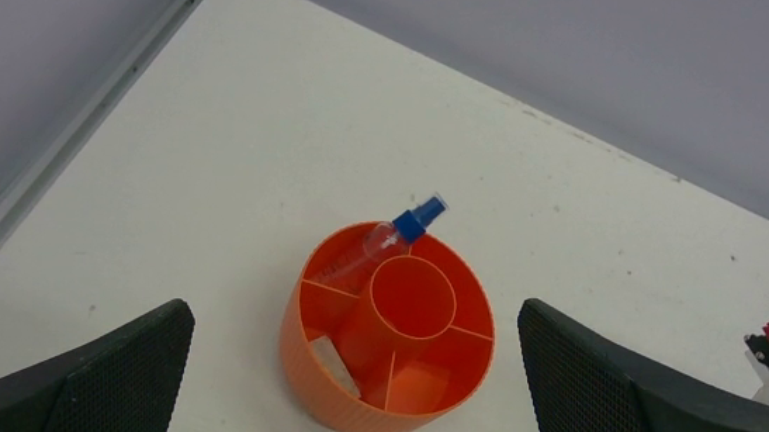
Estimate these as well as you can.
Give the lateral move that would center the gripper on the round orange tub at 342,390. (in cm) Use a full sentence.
The horizontal offset in the image from the tool tip to the round orange tub at 342,390 is 1.4 centimetres left.
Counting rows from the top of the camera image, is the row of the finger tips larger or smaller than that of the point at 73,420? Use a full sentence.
The row number is smaller for the finger tips.
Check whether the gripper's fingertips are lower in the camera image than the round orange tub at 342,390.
No.
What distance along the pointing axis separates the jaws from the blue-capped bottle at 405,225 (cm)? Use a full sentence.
The gripper's remaining advance to be level with the blue-capped bottle at 405,225 is 20.0 centimetres.
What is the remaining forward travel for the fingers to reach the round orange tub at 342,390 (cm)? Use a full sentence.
Along the gripper's pointing direction, the round orange tub at 342,390 lies ahead of the fingertips by 8.6 centimetres.
